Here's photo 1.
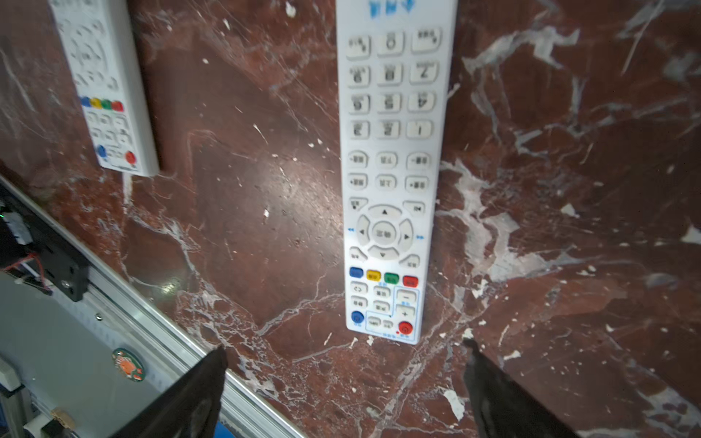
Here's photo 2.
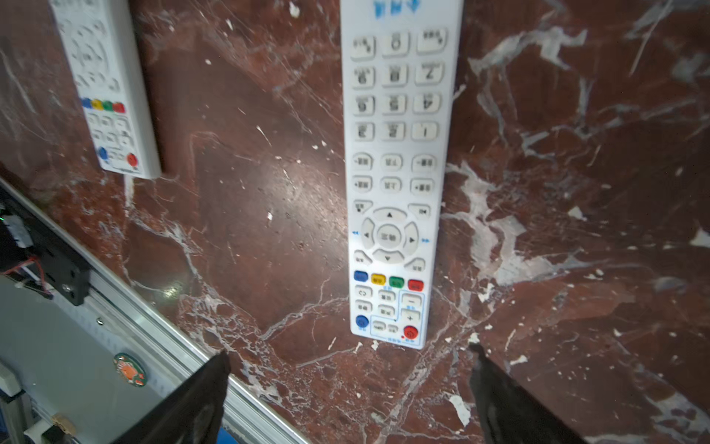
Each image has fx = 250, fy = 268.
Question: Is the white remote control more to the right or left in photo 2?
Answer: left

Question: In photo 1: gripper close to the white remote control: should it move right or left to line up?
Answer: left

